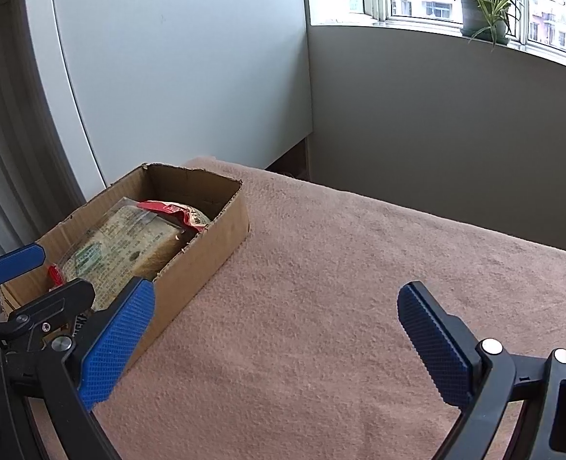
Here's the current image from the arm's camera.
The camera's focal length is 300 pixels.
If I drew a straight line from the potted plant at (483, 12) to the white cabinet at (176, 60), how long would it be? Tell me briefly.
Close to 659 mm.

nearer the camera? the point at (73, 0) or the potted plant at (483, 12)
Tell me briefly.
Closer: the point at (73, 0)

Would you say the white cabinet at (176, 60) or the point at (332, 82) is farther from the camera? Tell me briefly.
Farther: the point at (332, 82)

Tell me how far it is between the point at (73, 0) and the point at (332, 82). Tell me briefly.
Around 631 mm.

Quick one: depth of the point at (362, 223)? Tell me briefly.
318 mm from the camera.

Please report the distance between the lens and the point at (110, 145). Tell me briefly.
337 mm.

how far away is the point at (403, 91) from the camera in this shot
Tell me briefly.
Roughly 613 mm.

